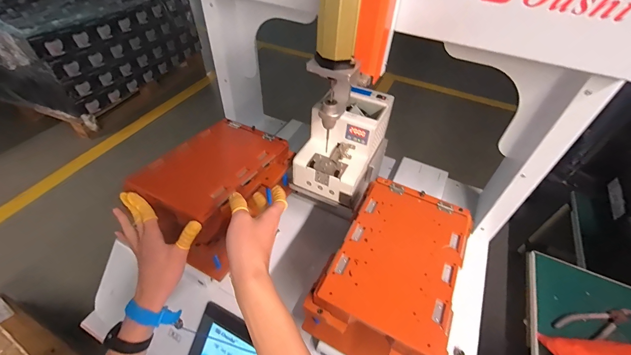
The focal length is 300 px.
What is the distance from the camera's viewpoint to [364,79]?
0.44 m

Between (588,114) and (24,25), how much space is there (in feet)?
7.38

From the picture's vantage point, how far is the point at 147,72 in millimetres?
2038

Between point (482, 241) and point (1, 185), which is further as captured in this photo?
point (1, 185)

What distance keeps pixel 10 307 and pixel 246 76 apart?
1.11m

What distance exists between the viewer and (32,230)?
1.39 metres

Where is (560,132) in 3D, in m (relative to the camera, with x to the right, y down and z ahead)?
(0.378, -0.070, 0.455)

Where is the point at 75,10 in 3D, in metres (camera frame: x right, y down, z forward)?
(-1.369, -0.950, 1.685)

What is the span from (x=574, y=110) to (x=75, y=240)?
181.8 centimetres

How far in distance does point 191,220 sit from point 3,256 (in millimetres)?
1512

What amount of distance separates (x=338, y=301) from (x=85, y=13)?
2173 millimetres

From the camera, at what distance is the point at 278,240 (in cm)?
62.7

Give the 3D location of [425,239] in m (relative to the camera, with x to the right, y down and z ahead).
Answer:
(0.169, 0.095, 0.453)

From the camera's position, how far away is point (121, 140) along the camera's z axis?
6.019ft

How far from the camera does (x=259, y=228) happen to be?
1.167ft

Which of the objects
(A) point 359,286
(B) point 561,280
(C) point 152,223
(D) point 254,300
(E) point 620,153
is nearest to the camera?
(D) point 254,300

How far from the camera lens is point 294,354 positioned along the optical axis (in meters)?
0.29

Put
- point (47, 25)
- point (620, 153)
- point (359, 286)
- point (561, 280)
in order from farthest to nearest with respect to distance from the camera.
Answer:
1. point (47, 25)
2. point (620, 153)
3. point (561, 280)
4. point (359, 286)

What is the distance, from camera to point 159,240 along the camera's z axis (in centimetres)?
44.3

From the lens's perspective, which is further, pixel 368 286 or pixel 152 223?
pixel 152 223

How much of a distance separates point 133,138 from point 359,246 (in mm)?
1856

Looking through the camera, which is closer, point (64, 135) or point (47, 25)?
point (47, 25)

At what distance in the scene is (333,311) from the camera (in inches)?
15.61
